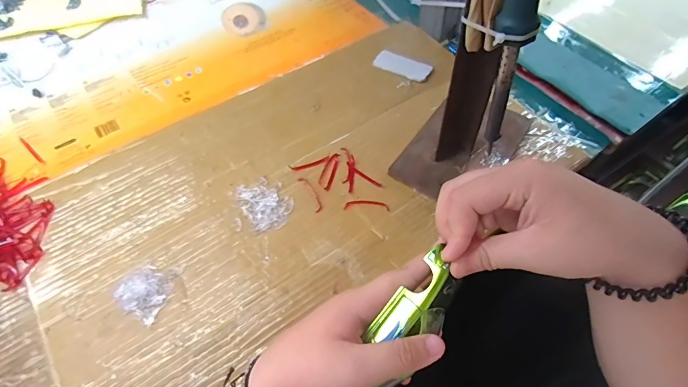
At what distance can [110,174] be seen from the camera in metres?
0.418

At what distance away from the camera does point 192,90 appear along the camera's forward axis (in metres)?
0.487

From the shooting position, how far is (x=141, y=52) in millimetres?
539

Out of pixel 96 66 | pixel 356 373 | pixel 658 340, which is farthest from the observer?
pixel 96 66

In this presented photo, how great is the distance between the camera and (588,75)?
1.553ft

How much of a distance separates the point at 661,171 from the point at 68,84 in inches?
31.80

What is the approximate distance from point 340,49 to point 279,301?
351 mm

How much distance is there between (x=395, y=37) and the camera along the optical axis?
528mm

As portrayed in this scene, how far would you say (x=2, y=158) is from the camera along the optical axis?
1.433 ft

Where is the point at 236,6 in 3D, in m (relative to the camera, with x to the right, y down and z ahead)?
(-0.161, -0.285, 0.596)

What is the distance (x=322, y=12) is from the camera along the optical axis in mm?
578

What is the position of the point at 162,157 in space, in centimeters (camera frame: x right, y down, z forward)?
(-19.6, -3.8, 42.7)

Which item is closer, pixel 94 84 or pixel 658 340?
pixel 658 340

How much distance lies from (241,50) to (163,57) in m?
0.105

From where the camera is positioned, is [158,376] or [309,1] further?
[309,1]

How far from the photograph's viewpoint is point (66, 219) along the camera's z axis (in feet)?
1.280

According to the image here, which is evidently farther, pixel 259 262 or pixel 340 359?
pixel 259 262

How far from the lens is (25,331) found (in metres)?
0.332

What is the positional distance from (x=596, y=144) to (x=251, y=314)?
40.5cm

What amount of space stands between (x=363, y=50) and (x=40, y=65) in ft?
1.383

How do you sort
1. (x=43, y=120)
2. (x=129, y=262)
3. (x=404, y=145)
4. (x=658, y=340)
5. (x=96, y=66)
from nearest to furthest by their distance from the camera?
(x=658, y=340)
(x=129, y=262)
(x=404, y=145)
(x=43, y=120)
(x=96, y=66)

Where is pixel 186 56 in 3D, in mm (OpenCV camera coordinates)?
(-212, -186, 532)

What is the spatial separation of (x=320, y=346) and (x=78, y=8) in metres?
0.643
